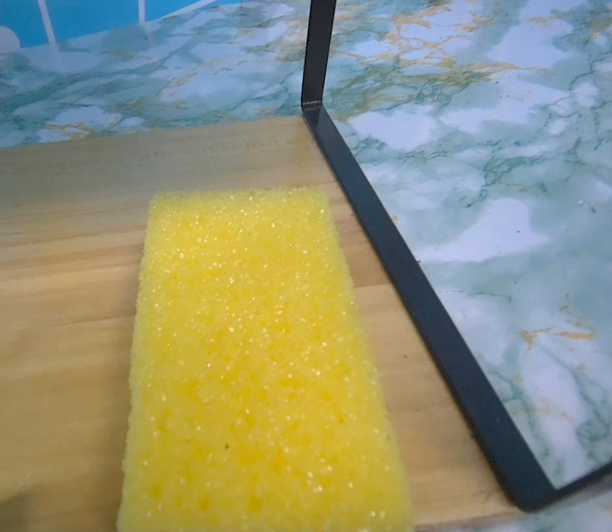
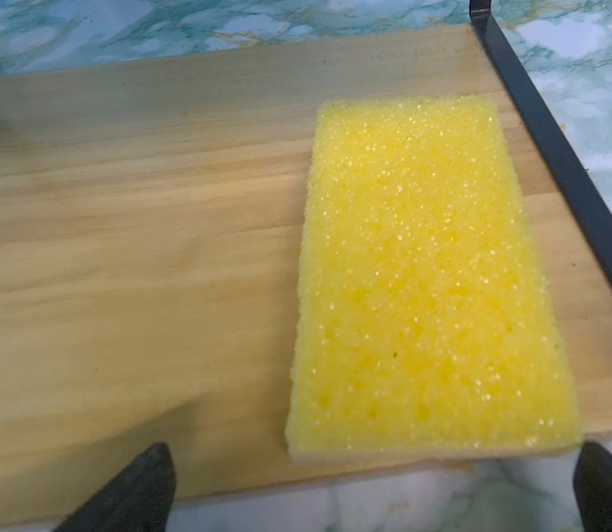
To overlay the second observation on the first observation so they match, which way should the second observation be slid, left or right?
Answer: left
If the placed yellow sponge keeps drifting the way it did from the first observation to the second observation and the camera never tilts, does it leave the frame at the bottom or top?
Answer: top
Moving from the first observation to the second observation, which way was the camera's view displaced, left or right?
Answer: left
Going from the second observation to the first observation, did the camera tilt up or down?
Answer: up
